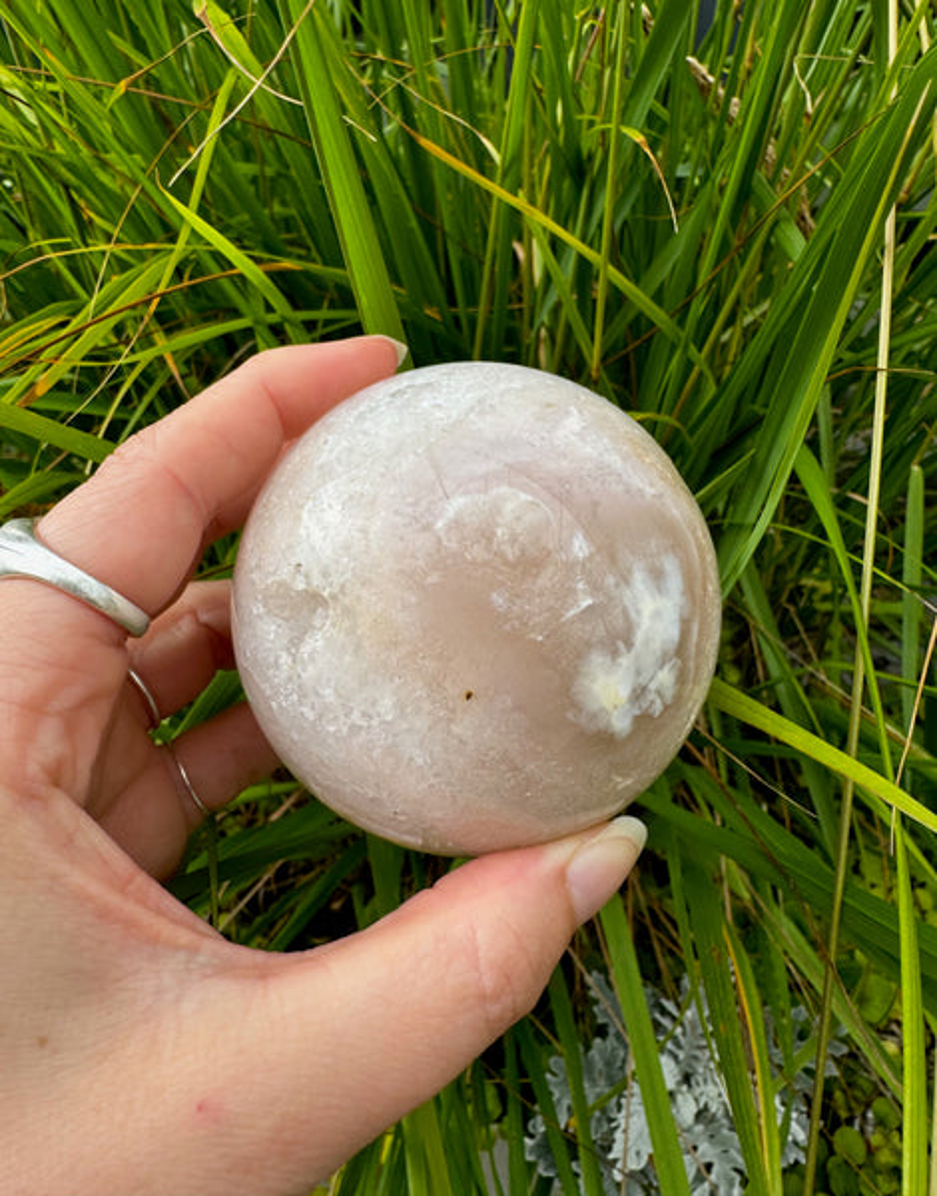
Relative to the camera, the flower agate sphere @ (477, 606) sits at a depth of 7 in.
Of the point at (70, 28) and the point at (441, 804), the more remote from the camera is the point at (70, 28).
The real-world distance between the flower agate sphere @ (477, 606) and the point at (660, 577) is approximately 1 in.
The scene depth at the point at (196, 1025) is 7 in.
The distance from the point at (70, 28) to the point at (441, 804) is 7 in.
The range from the camera to the point at (660, 577) is 7 in.
